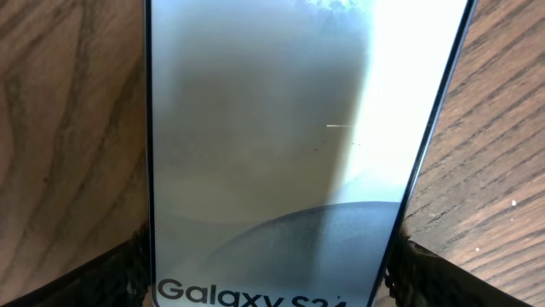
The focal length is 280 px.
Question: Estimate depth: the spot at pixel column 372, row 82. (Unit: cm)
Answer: The spot at pixel column 372, row 82 sits about 6.5cm away.

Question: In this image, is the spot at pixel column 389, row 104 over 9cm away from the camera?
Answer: No

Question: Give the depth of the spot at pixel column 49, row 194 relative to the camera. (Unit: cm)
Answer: 9.0cm from the camera.

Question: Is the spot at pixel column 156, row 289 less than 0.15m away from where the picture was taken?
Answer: Yes

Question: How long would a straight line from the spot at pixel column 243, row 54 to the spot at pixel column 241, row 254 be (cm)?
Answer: Looks like 5.8cm.

